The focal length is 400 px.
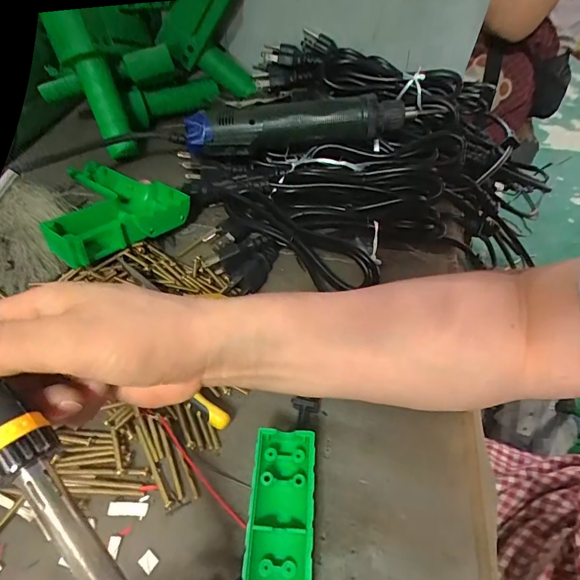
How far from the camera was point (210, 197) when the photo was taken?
0.387 meters

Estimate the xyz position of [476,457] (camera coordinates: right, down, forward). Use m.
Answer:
(0.125, 0.113, 0.268)

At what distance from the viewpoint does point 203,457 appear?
25.4cm

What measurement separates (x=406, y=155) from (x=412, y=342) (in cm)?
25.9

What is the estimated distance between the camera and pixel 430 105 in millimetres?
447

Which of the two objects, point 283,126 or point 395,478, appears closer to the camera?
point 395,478

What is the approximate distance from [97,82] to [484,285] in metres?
0.430

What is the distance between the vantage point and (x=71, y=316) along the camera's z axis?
157mm

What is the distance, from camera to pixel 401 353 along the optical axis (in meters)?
0.225

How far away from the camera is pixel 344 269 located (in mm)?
372

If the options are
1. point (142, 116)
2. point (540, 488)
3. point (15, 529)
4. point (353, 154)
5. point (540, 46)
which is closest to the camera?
point (15, 529)

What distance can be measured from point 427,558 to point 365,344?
0.125 metres

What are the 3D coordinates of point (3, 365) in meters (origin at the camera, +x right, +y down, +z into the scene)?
(-0.102, 0.027, 0.142)

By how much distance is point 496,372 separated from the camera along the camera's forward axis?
24.1 cm

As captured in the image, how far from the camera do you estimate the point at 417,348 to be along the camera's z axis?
0.226 m

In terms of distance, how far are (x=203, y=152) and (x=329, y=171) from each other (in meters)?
0.133

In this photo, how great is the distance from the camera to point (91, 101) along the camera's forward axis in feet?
1.431

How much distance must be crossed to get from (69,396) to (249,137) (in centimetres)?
30.8

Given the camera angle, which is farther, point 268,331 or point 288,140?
point 288,140

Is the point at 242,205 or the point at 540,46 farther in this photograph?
the point at 540,46

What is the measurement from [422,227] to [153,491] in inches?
12.22

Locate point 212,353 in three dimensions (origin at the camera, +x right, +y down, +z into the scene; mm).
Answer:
(-35, 29, 183)

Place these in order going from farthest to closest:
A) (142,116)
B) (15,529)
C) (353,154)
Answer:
(142,116), (353,154), (15,529)
